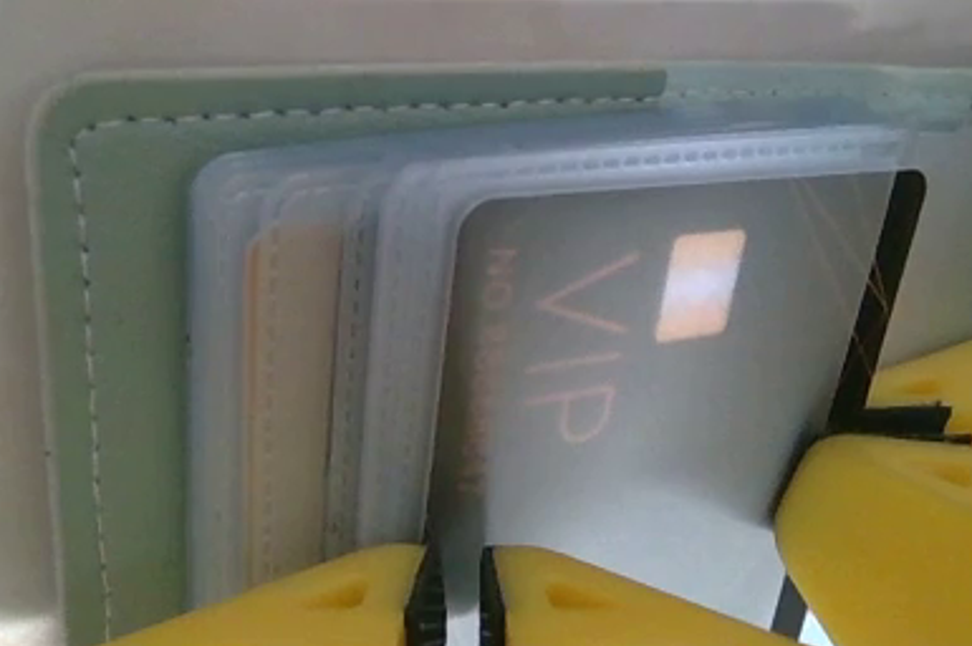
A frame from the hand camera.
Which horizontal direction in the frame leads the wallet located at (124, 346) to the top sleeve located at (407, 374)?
right

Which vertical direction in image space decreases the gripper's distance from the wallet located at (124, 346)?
up

